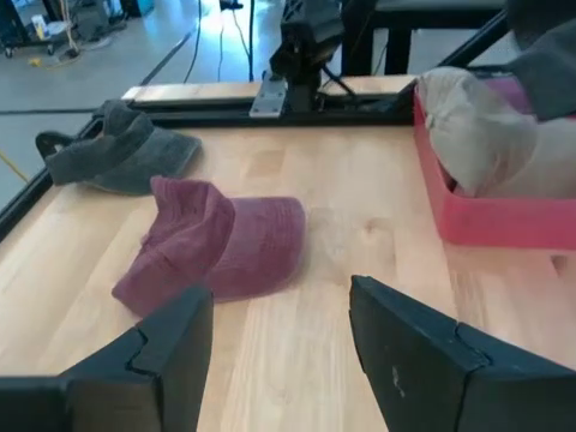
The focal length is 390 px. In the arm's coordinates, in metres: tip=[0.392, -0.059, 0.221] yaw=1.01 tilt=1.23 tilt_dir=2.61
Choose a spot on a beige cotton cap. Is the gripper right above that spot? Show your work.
Beige cotton cap: at (509, 138)
Going straight down, the gripper lands: below the image
Error right in the image ≈ 0.244 m
Error up in the image ≈ 0.275 m
Image right, in the arm's axes = (cos(yaw), sin(yaw)) = (cos(1.01), sin(1.01)) = (0.532, 0.847)
Image up, in the arm's axes = (-sin(yaw), cos(yaw)) = (-0.847, 0.532)
Move = error right · image right + error up · image up = 0.244 · (0.532, 0.847) + 0.275 · (-0.847, 0.532) = (-0.103, 0.353) m
Goal = tip + move = (0.392, -0.059) + (-0.103, 0.353) = (0.289, 0.294) m
Distance to move = √((-0.103)² + 0.353²) = 0.368 m
Lined up (within 0.02 m)? 0.368 ≥ 0.02, so no
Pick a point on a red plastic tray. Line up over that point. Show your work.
Red plastic tray: at (527, 219)
Going straight down, the gripper lands: below the image
Error right in the image ≈ 0.241 m
Error up in the image ≈ 0.207 m
Image right, in the arm's axes = (cos(yaw), sin(yaw)) = (cos(1.01), sin(1.01)) = (0.532, 0.847)
Image up, in the arm's axes = (-sin(yaw), cos(yaw)) = (-0.847, 0.532)
Move = error right · image right + error up · image up = 0.241 · (0.532, 0.847) + 0.207 · (-0.847, 0.532) = (-0.047, 0.314) m
Goal = tip + move = (0.392, -0.059) + (-0.047, 0.314) = (0.345, 0.255) m
Distance to move = √((-0.047)² + 0.314²) = 0.317 m
Lined up already (within 0.02 m)? 0.317 ≥ 0.02, so no
